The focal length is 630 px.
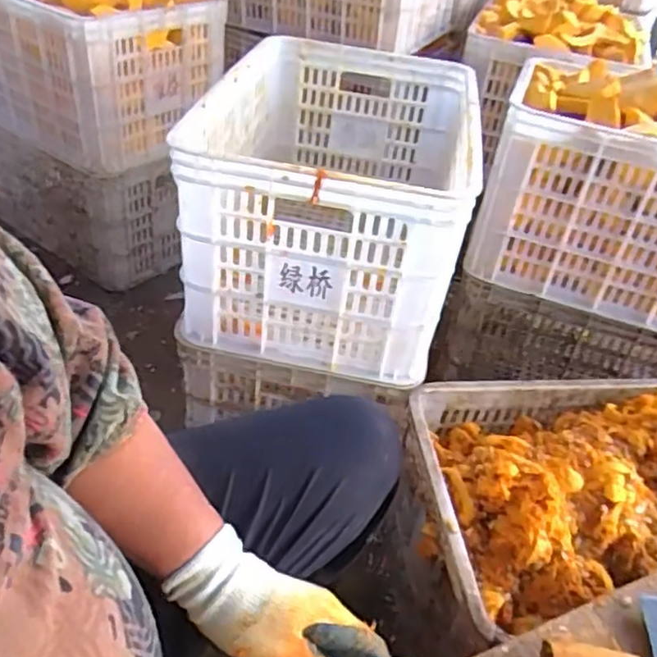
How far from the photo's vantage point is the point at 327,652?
16.08 inches

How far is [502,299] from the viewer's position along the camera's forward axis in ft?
3.472

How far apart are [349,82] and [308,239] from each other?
1.567 feet

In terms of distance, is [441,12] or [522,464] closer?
[522,464]

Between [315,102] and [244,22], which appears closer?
[315,102]

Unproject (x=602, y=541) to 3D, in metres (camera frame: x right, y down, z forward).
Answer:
(0.305, 0.237, 0.705)

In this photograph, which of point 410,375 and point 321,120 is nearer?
point 410,375

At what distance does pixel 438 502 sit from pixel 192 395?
1.306 ft

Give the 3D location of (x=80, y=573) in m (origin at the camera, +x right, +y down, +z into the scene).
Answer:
(-0.103, 0.102, 0.261)

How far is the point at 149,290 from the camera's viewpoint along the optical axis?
55.39 inches

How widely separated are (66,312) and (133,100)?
35.93 inches

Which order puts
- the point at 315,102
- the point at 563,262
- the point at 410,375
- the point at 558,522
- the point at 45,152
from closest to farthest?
the point at 558,522 < the point at 410,375 < the point at 563,262 < the point at 315,102 < the point at 45,152

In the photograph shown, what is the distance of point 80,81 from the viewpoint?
3.533 ft

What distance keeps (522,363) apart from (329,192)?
24.18 inches

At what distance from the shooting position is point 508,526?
2.420ft

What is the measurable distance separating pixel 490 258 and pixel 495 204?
8.8 centimetres

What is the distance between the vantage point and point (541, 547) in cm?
68.8

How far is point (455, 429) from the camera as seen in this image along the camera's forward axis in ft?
2.979

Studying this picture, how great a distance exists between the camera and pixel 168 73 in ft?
3.838

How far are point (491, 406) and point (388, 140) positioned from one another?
52.5 centimetres

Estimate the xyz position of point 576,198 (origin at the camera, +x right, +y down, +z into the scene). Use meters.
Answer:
(0.360, -0.189, 0.909)

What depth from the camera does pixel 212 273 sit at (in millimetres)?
790

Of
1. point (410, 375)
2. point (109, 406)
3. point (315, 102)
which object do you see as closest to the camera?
point (109, 406)
